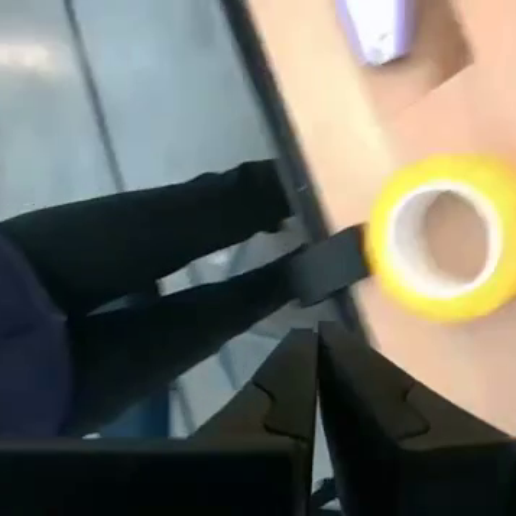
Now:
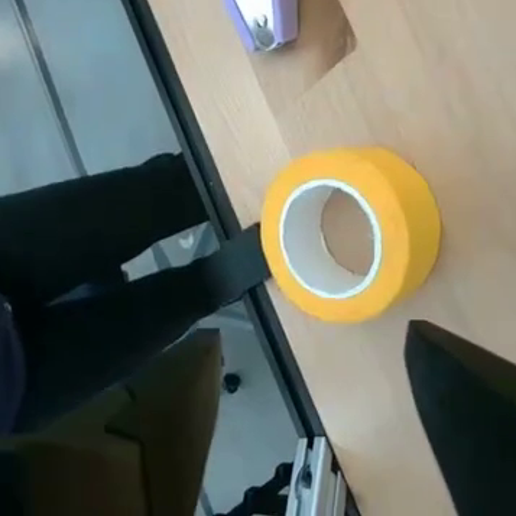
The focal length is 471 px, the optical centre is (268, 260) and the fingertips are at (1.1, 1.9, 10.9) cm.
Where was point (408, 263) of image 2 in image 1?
out of view
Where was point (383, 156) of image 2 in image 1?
[501, 164]
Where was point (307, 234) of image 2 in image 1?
[414, 236]
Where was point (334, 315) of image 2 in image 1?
[441, 314]
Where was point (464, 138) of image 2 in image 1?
out of view
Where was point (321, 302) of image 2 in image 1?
[427, 301]
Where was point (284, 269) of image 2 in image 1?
[390, 267]
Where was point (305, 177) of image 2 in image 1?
[419, 181]
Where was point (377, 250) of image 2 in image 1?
[494, 252]
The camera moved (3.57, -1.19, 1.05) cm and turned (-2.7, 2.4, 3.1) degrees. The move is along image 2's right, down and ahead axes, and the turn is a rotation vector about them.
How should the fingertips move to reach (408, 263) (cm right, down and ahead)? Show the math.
Match in image 1: out of view, so can't triangulate
Estimated depth: about 14.8 cm
Right of the camera = (x - centre x) * depth / focal length = (408 - 268) * 14.8 / 471 = 4.4 cm
Down from the camera = (y - centre y) * depth / focal length = (263 - 260) * 14.8 / 471 = 0.1 cm
Offset = (right, down, depth) - fingertips = (4.4, 0.1, 14.8) - (1.1, 1.9, 10.9) = (3.3, -1.8, 3.9) cm
Between the fingers? no
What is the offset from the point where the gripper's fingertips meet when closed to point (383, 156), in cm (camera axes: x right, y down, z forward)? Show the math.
Match in image 1: (501, 164)
Lens distortion: small
With the camera's turn undone = (501, 164) rotated by (2.7, -2.4, -3.1) degrees = (473, 131)
Parallax in x = 473 - 383 = 90 px
Pixels from centre = 473 - 268 = 205 px
Depth = (focal length * move right - pixels from centre * move ahead) / parallax = (471 * 3.57 - 205 * 1.05) / 90 = (1681.47 - 215.25) / 90 = 1466.22 / 90 = 16.3 cm
Right of the camera = (x - centre x) * depth / focal length = (383 - 268) * 16.3 / 471 = 4.0 cm
Down from the camera = (y - centre y) * depth / focal length = (156 - 260) * 16.3 / 471 = -3.6 cm
Offset = (right, down, depth) - fingertips = (4.0, -3.6, 16.3) - (1.1, 1.9, 10.9) = (2.9, -5.5, 5.4) cm
Between the fingers? no
